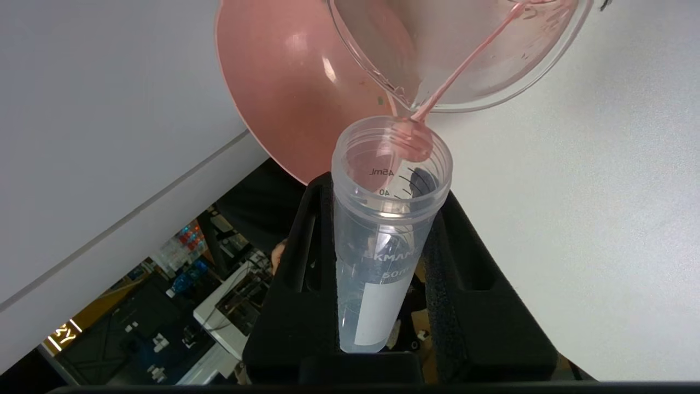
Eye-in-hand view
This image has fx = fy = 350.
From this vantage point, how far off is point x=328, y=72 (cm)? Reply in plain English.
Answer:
The depth is 27.9 centimetres.
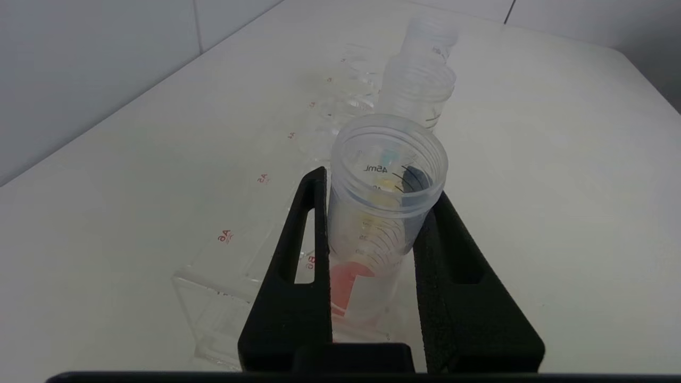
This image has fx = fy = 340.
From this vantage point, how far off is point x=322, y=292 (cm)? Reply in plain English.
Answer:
The depth is 7.7 centimetres.
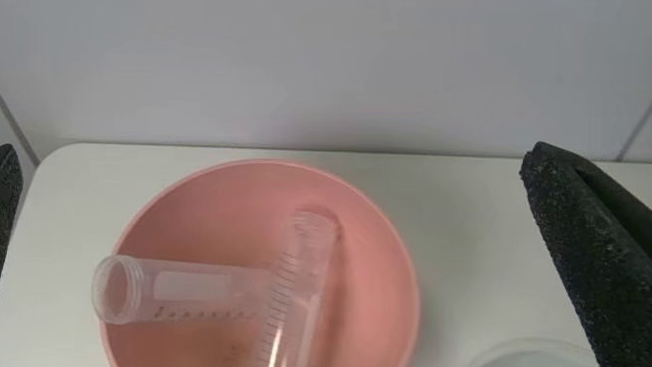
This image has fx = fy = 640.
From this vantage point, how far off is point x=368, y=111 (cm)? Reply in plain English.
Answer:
The depth is 40.3 centimetres.
